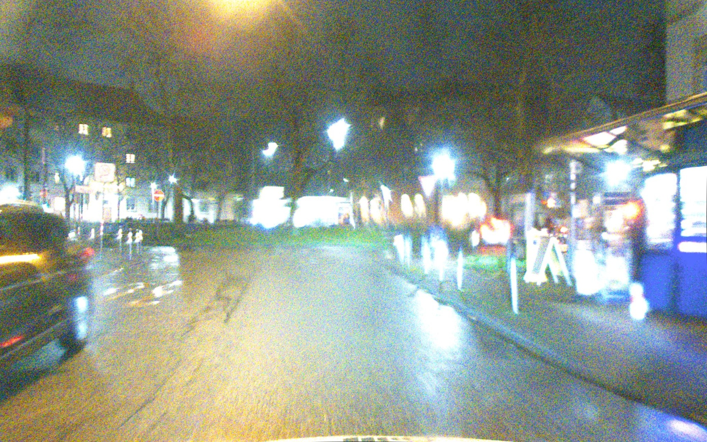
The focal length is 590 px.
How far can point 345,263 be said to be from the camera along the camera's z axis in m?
18.4

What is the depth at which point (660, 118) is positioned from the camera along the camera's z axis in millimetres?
8608

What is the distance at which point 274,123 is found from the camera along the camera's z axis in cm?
3568

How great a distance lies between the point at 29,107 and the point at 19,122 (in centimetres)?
494

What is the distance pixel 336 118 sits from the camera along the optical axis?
110 ft

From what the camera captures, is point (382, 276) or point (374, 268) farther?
point (374, 268)

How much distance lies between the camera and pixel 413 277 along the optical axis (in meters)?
15.0

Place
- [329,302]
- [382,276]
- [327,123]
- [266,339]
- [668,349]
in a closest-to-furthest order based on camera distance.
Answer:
1. [668,349]
2. [266,339]
3. [329,302]
4. [382,276]
5. [327,123]

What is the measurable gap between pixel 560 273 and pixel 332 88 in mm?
21611

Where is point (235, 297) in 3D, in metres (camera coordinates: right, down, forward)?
(-2.29, 1.41, 10.94)

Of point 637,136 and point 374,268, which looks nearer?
point 637,136

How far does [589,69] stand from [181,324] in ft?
39.6

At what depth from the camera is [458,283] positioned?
1297 centimetres

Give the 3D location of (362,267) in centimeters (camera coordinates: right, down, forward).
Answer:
(8, 136, 1698)

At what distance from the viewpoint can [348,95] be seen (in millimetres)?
31101

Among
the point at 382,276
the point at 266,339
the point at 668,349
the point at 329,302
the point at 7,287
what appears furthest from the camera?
the point at 382,276

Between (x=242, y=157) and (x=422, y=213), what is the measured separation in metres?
12.3

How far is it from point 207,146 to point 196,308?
26.8 metres

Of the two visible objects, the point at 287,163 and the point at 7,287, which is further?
the point at 287,163

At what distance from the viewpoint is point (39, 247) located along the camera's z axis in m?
5.06

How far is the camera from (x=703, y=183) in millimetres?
9313

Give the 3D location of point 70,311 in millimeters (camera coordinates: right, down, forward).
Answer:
(-3260, 1008, 6715)

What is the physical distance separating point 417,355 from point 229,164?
26024 mm
